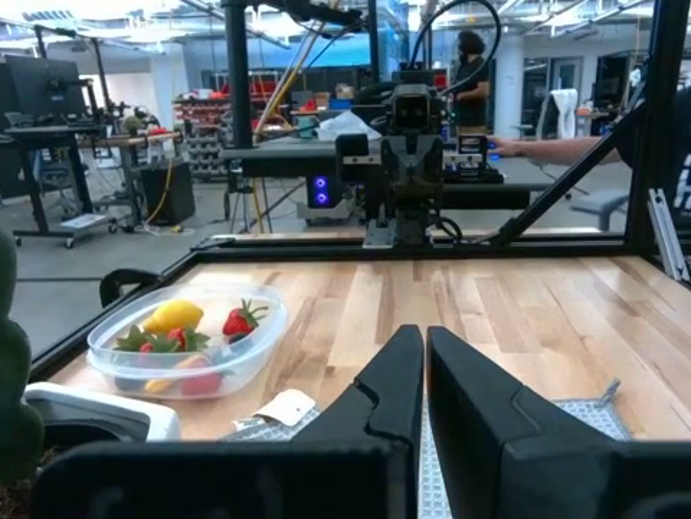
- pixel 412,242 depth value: 82.6 cm
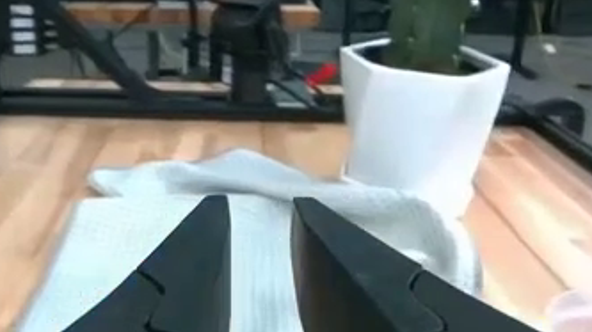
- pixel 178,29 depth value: 172.0 cm
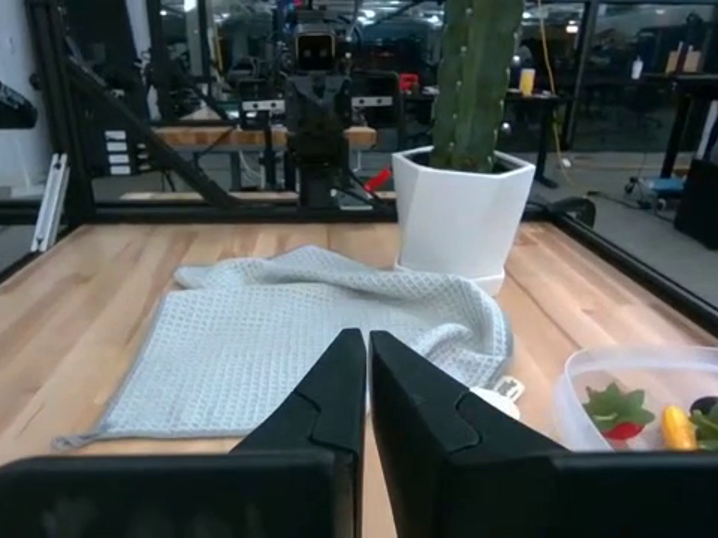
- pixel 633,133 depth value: 481.1 cm
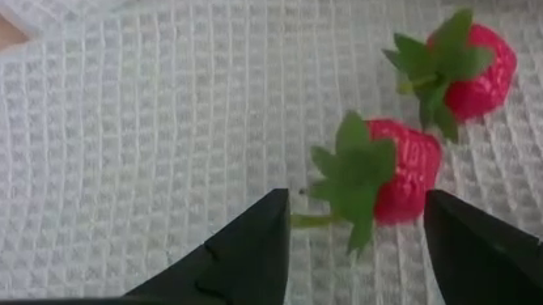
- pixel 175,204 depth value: 15.6 cm
